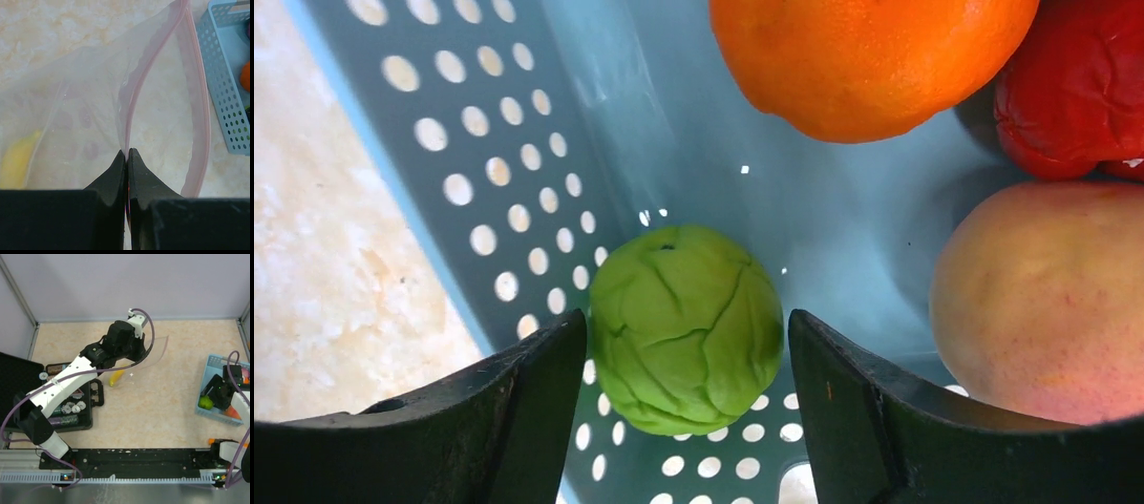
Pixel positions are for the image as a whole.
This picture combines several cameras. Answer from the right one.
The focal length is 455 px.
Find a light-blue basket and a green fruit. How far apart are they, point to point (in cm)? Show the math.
Light-blue basket: pixel (518, 157), depth ≈ 13.6 cm
Green fruit: pixel (687, 348), depth ≈ 12.8 cm
Offset across the image ≈ 7.5 cm
Depth offset = 13.6 − 12.8 = 0.8 cm
Total distance = √(offset across the image² + depth offset²) = √(7.5² + 0.8²) = 7.5 cm
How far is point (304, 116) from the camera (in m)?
0.21
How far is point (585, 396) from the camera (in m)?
0.15
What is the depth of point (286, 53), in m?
0.20
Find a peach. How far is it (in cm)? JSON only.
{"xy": [1041, 299], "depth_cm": 10.5}
